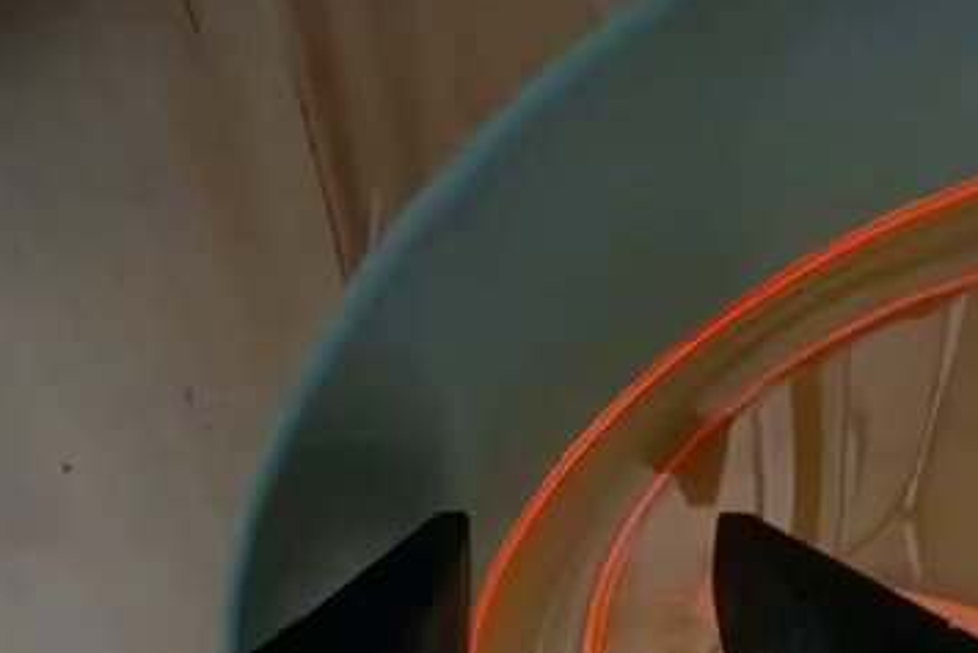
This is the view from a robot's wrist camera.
the pale green plate at (466, 263) left/right of gripper: left
fingertip approach distance the pale green plate at (466, 263): 1.1 cm
the pale green plate at (466, 263) up/down offset (gripper frame): 3.5 cm up
